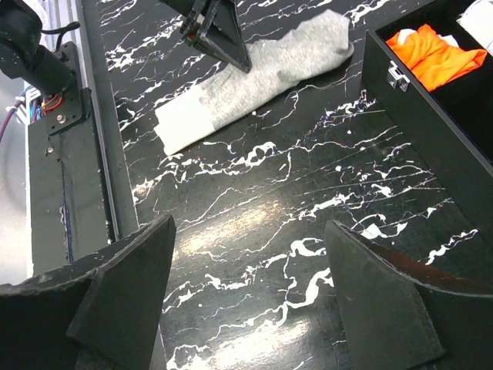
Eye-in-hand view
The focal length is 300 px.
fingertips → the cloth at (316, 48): 12.7 inches
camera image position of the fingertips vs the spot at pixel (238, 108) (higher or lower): Lower
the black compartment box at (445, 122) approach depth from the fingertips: 5.0 inches
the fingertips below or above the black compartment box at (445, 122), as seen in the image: Below
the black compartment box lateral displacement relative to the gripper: Right by 6.7 inches
